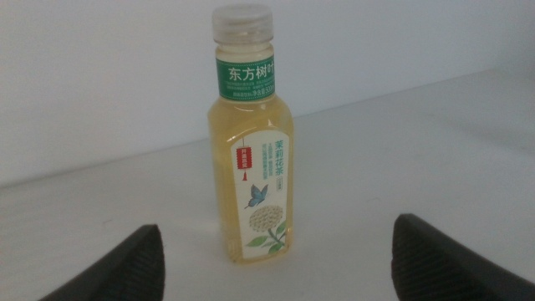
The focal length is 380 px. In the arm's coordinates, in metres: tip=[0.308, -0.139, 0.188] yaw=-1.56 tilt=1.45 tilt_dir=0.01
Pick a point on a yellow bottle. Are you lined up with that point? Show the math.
Yellow bottle: at (252, 159)
Spot straight below the gripper: below the picture
Offset right in the picture ≈ -0.014 m
Offset up in the picture ≈ 0.150 m
Picture right, in the arm's axes = (cos(yaw), sin(yaw)) = (cos(-1.56), sin(-1.56)) = (0.011, -1.000)
Picture up, in the arm's axes = (-sin(yaw), cos(yaw)) = (1.000, 0.011)
Move = offset right * picture right + offset up * picture up = -0.014 * (0.011, -1.000) + 0.150 * (1.000, 0.011) = (0.150, 0.016) m
Target = tip + move = (0.308, -0.139) + (0.150, 0.016) = (0.458, -0.123) m
Distance to move = sqrt(0.150^2 + 0.016^2) = 0.151 m
Lined up (within 0.02 m)? 0.151 >= 0.02, so no
